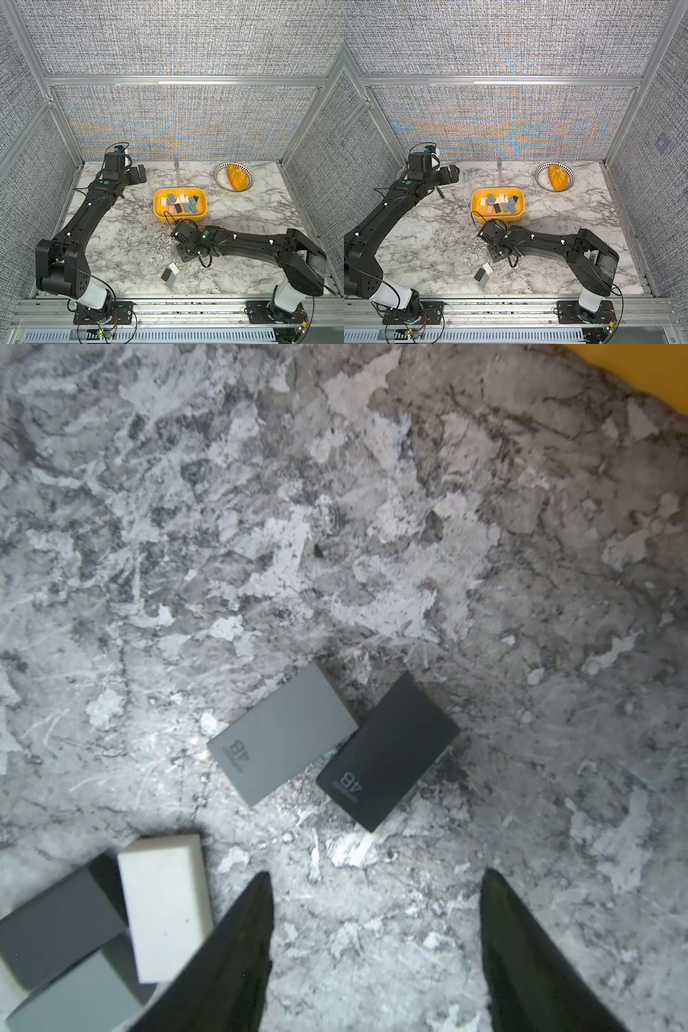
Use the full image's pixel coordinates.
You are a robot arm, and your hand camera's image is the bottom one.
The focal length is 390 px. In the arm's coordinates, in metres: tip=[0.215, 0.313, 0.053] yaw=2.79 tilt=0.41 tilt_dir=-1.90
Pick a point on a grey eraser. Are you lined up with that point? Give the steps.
Grey eraser: at (282, 734)
Going straight down, the gripper lands at: (382, 824)
Gap right in the picture ~ -0.033 m
Gap up in the picture ~ 0.033 m
Picture right, in the arm's axes = (cos(yaw), sin(yaw)) = (cos(2.79), sin(2.79)) = (-0.939, 0.344)
Picture up, in the arm's axes = (-sin(yaw), cos(yaw)) = (-0.344, -0.939)
Move = gap right * picture right + gap up * picture up = -0.033 * (-0.939, 0.344) + 0.033 * (-0.344, -0.939) = (0.020, -0.042) m
Target = tip + move = (0.215, 0.313) + (0.020, -0.042) = (0.235, 0.271) m
Length of the move = sqrt(0.020**2 + (-0.042)**2) = 0.047 m
Lined up (within 0.02 m)? 0.047 >= 0.02, so no
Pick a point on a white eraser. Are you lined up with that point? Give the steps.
White eraser: at (166, 904)
Going straight down, the gripper lands at: (382, 824)
Gap right in the picture ~ -0.075 m
Gap up in the picture ~ -0.023 m
Picture right, in the arm's axes = (cos(yaw), sin(yaw)) = (cos(2.79), sin(2.79)) = (-0.939, 0.344)
Picture up, in the arm's axes = (-sin(yaw), cos(yaw)) = (-0.344, -0.939)
Move = gap right * picture right + gap up * picture up = -0.075 * (-0.939, 0.344) + (-0.023) * (-0.344, -0.939) = (0.078, -0.004) m
Target = tip + move = (0.215, 0.313) + (0.078, -0.004) = (0.293, 0.309) m
Length of the move = sqrt(0.078**2 + (-0.004)**2) = 0.078 m
Lined up (within 0.02 m)? 0.078 >= 0.02, so no
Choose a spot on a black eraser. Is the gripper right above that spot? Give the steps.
Black eraser: at (387, 754)
Going straight down, the gripper lands at: (382, 824)
Gap right in the picture ~ 0.001 m
Gap up in the picture ~ 0.026 m
Picture right, in the arm's axes = (cos(yaw), sin(yaw)) = (cos(2.79), sin(2.79)) = (-0.939, 0.344)
Picture up, in the arm's axes = (-sin(yaw), cos(yaw)) = (-0.344, -0.939)
Move = gap right * picture right + gap up * picture up = 0.001 * (-0.939, 0.344) + 0.026 * (-0.344, -0.939) = (-0.010, -0.024) m
Target = tip + move = (0.215, 0.313) + (-0.010, -0.024) = (0.205, 0.289) m
Length of the move = sqrt((-0.010)**2 + (-0.024)**2) = 0.026 m
Lined up (within 0.02 m)? 0.026 >= 0.02, so no
